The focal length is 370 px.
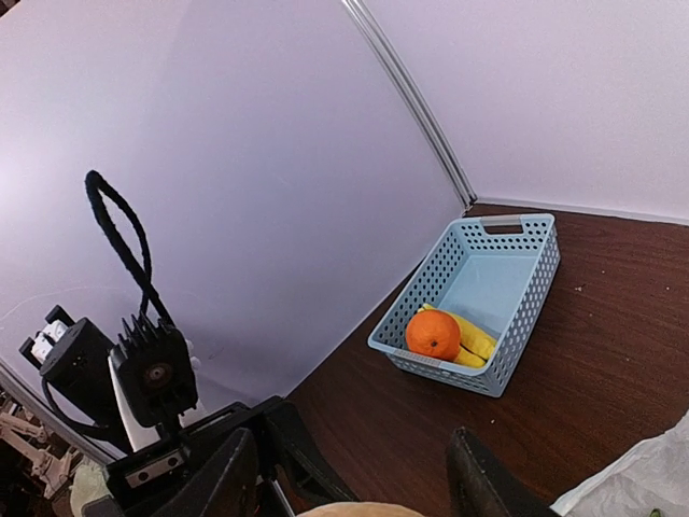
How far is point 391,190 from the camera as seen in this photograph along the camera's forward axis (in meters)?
0.79

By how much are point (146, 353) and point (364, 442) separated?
435mm

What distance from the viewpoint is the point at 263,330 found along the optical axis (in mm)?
697

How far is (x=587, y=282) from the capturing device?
0.47 m

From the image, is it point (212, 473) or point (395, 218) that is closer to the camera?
point (212, 473)

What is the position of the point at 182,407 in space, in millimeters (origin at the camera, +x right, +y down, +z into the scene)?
(-86, 78, 163)

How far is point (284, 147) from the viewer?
2.166ft

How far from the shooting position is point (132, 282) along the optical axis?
564 millimetres

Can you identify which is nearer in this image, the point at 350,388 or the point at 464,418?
the point at 464,418

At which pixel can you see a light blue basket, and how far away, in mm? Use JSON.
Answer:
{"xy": [517, 264], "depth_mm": 589}

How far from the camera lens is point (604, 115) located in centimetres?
44.6

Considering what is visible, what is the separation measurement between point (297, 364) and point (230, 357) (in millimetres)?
146

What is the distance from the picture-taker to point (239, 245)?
0.65m

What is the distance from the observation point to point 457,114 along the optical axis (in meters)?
0.72

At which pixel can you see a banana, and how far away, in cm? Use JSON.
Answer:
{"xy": [470, 337], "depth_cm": 47.4}

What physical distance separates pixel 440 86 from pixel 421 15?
0.523 ft

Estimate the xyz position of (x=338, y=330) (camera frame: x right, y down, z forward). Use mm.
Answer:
(-24, 159, 779)

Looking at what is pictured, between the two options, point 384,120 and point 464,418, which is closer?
point 464,418

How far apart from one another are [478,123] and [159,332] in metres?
0.71
